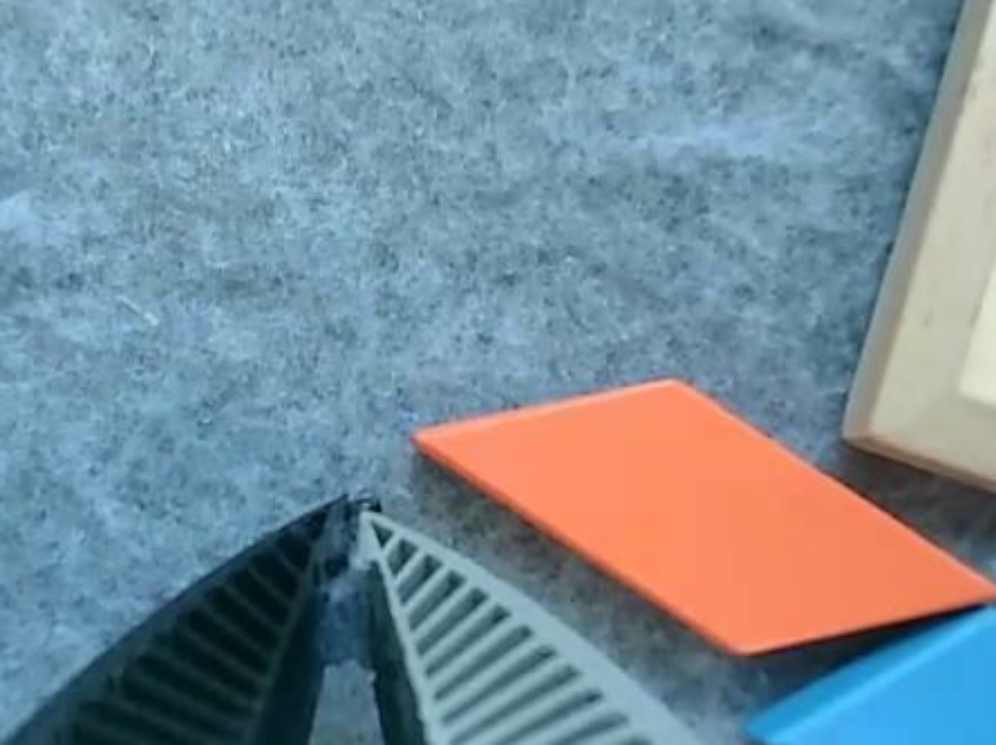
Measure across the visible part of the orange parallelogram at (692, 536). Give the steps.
Real span ≈ 2.5 cm
Edge pixels: (651, 601), (761, 432)
Span in the image = sqrt((761 - 651)^2 + (601 - 432)^2) = 202 px
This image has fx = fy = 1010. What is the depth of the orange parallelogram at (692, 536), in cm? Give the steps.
Depth = focal length * real span / span in the image = 1010 * 2.5 / 202 = 12.5 cm
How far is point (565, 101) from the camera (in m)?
0.137
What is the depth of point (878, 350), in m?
0.129
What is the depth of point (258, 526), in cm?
13.1
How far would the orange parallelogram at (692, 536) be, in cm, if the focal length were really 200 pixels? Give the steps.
Depth = focal length * real span / span in the image = 200 * 2.5 / 202 = 2.5 cm
